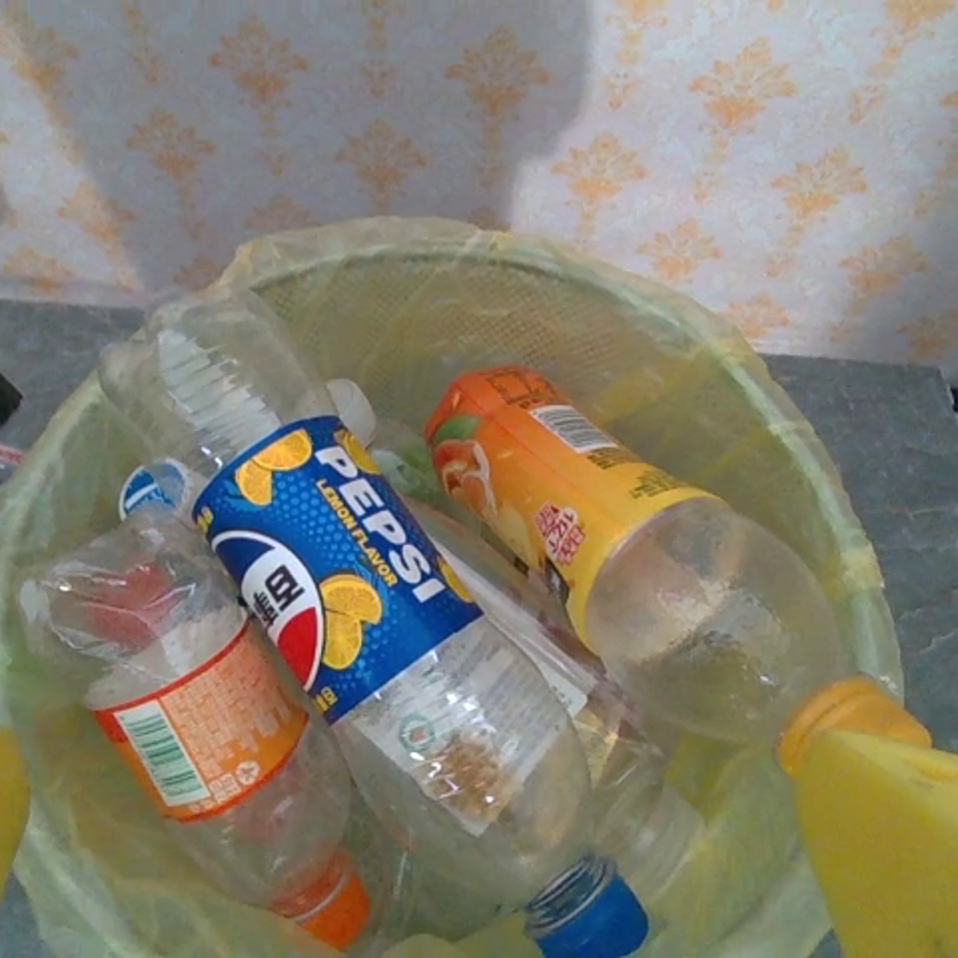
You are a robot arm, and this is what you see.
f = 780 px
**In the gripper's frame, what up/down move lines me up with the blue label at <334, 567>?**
Down 4.5cm

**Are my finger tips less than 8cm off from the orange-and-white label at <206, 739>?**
No

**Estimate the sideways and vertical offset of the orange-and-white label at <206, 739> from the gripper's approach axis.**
Left 5.8cm, down 9.2cm

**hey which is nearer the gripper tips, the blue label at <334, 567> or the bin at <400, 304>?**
blue label

